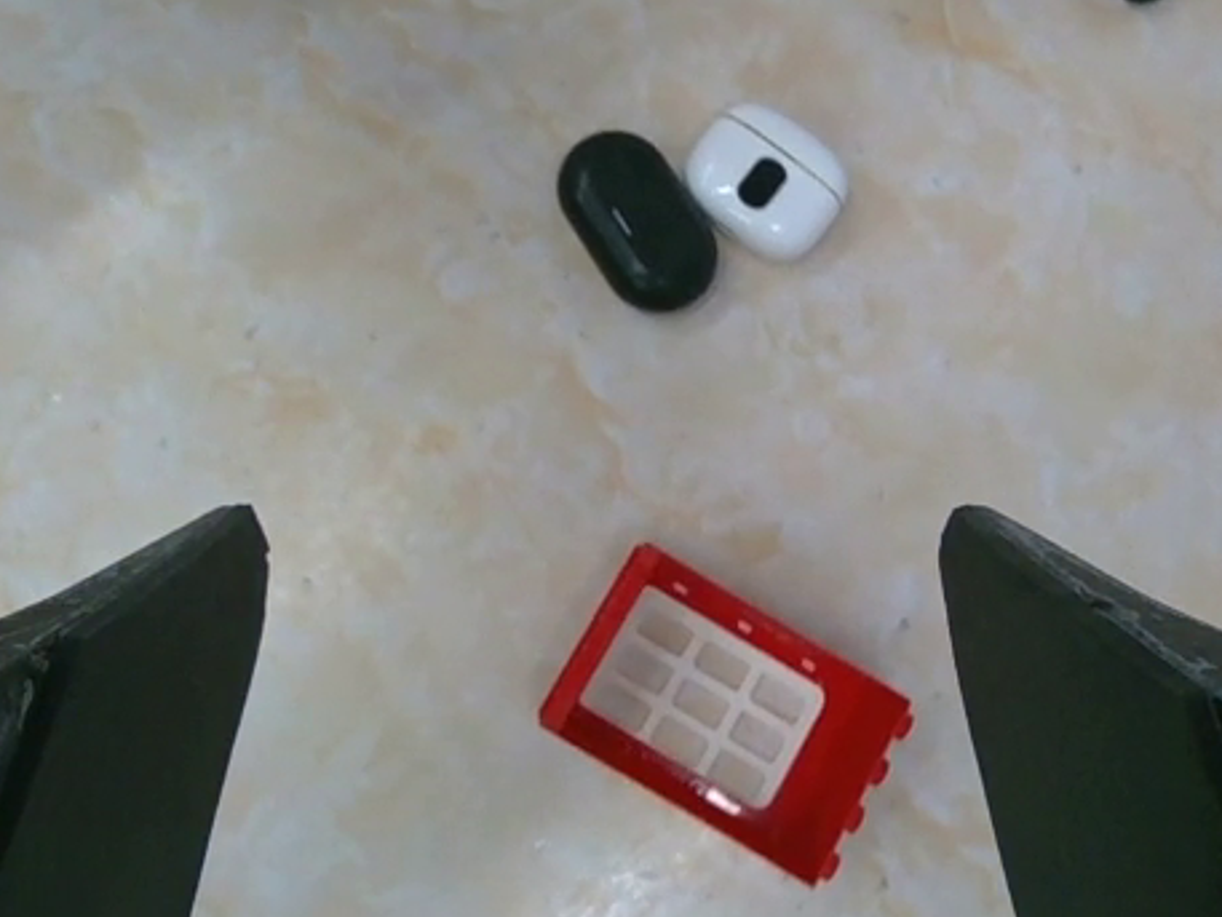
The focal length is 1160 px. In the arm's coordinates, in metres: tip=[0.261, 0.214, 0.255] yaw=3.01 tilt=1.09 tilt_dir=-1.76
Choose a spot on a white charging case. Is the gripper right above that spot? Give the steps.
White charging case: pixel (763, 172)
Spot straight below the gripper: (531, 588)
Gap right in the picture ≈ 0.074 m
Gap up in the picture ≈ 0.137 m
Picture right, in the arm's axes = (cos(yaw), sin(yaw)) = (cos(3.01), sin(3.01)) = (-0.991, 0.131)
Picture up, in the arm's axes = (-sin(yaw), cos(yaw)) = (-0.131, -0.991)
Move = gap right · picture right + gap up · picture up = 0.074 · (-0.991, 0.131) + 0.137 · (-0.131, -0.991) = (-0.091, -0.126) m
Goal = tip + move = (0.261, 0.214) + (-0.091, -0.126) = (0.170, 0.088) m
Length of the move = √((-0.091)² + (-0.126)²) = 0.155 m
Lined up (within 0.02 m)? 0.155 ≥ 0.02, so no
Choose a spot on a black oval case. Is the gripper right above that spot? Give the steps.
Black oval case: pixel (629, 207)
Spot straight below the gripper: (531, 588)
Gap right in the picture ≈ 0.029 m
Gap up in the picture ≈ 0.124 m
Picture right, in the arm's axes = (cos(yaw), sin(yaw)) = (cos(3.01), sin(3.01)) = (-0.991, 0.131)
Picture up, in the arm's axes = (-sin(yaw), cos(yaw)) = (-0.131, -0.991)
Move = gap right · picture right + gap up · picture up = 0.029 · (-0.991, 0.131) + 0.124 · (-0.131, -0.991) = (-0.045, -0.119) m
Goal = tip + move = (0.261, 0.214) + (-0.045, -0.119) = (0.216, 0.095) m
Length of the move = √((-0.045)² + (-0.119)²) = 0.127 m
Lined up (within 0.02 m)? 0.127 ≥ 0.02, so no
